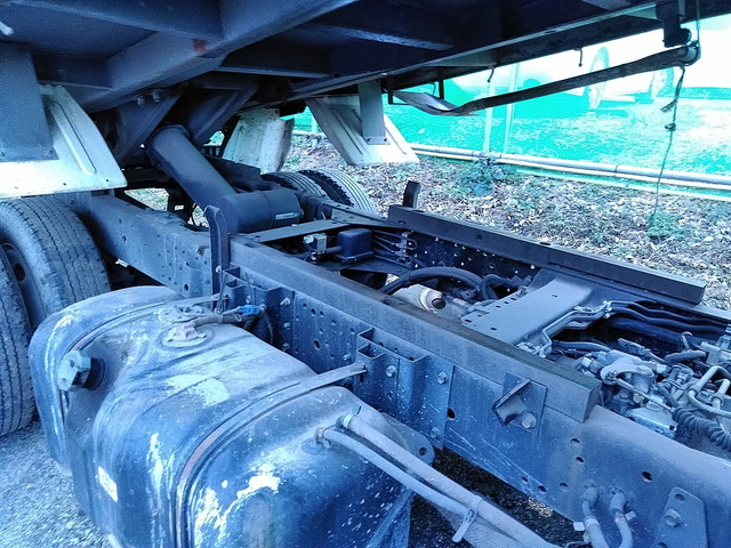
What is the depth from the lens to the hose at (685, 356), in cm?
127.4
